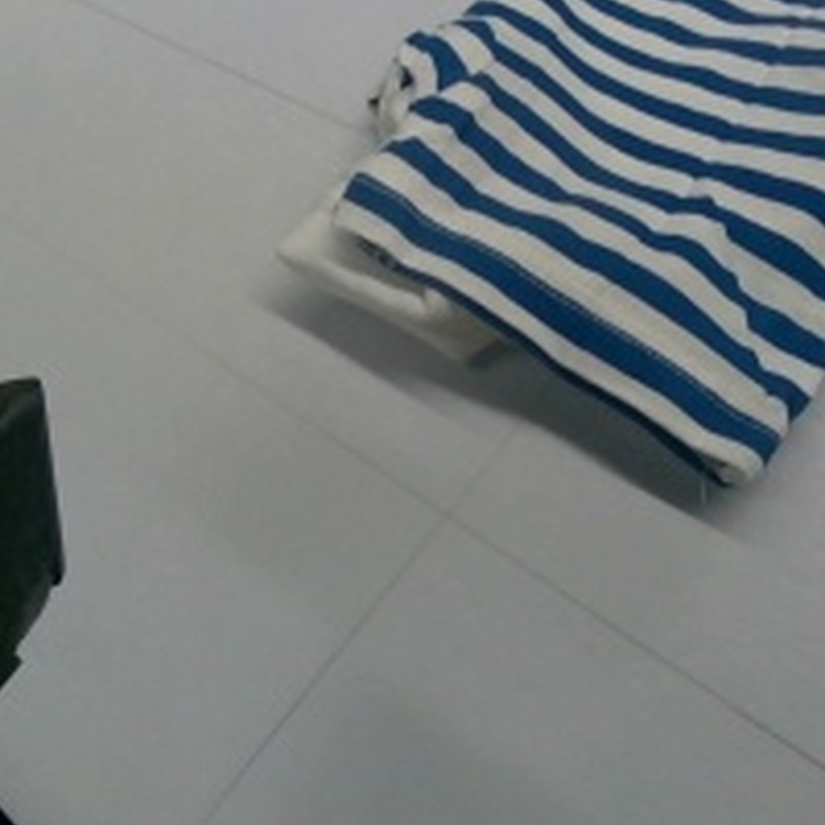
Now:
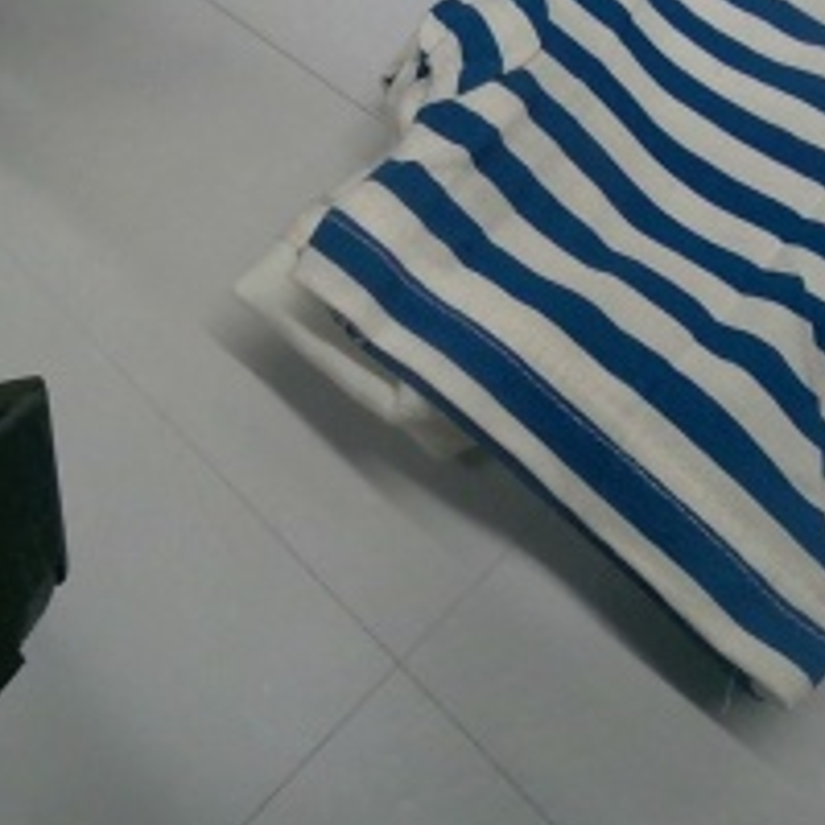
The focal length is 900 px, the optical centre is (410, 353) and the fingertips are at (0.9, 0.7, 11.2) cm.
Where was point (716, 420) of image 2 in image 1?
[665, 292]
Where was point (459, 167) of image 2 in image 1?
[448, 140]
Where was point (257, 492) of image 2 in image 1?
[312, 409]
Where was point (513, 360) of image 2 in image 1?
[510, 265]
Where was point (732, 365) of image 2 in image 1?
[670, 255]
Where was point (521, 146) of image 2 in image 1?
[491, 125]
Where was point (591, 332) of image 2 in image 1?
[564, 241]
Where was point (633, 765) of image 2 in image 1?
[638, 556]
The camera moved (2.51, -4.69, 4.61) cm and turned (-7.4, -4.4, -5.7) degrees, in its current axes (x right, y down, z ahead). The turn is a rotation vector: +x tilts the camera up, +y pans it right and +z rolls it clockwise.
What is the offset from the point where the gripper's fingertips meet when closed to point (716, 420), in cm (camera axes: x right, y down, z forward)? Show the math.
In image 1: (665, 292)
Lens distortion: small
Corrected for the turn = (665, 292) rotated by (7.4, 4.4, 5.7) degrees = (757, 201)
Parallax in y = 201 − 420 = -219 px
Pixels from centre = 201 − 353 = -152 px
Depth = (focal length × move down − pixels from centre × move ahead) ÷ parallax = (900 × (-4.69) − (-152) × 4.61) ÷ (-219) = (-4221 − (-700.72)) ÷ (-219) = -3520.28 ÷ (-219) = 16.1 cm
Right of the camera = (x − centre x) × depth ÷ focal length = (716 − 410) × 16.1 ÷ 900 = 5.5 cm
Down from the camera = (y − centre y) × depth ÷ focal length = (420 − 353) × 16.1 ÷ 900 = 1.2 cm
Offset = (right, down, depth) − fingertips = (5.5, 1.2, 16.1) − (0.9, 0.7, 11.2) = (4.6, 0.5, 4.9) cm
Between the fingers? no
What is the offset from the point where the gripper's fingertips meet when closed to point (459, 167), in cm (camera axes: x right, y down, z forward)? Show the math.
In image 1: (448, 140)
Lens distortion: small
Corrected for the turn = (448, 140) rotated by (7.4, 4.4, 5.7) degrees = (549, 19)
Parallax in y = 19 − 167 = -148 px
Pixels from centre = 19 − 353 = -334 px
Depth = (focal length × move down − pixels from centre × move ahead) ÷ parallax = (900 × (-4.69) − (-334) × 4.61) ÷ (-148) = (-4221 − (-1539.74)) ÷ (-148) = -2681.26 ÷ (-148) = 18.1 cm
Right of the camera = (x − centre x) × depth ÷ focal length = (459 − 410) × 18.1 ÷ 900 = 1.0 cm
Down from the camera = (y − centre y) × depth ÷ focal length = (167 − 353) × 18.1 ÷ 900 = -3.7 cm
Offset = (right, down, depth) − fingertips = (1.0, -3.7, 18.1) − (0.9, 0.7, 11.2) = (0.1, -4.4, 6.9) cm
Between the fingers? no
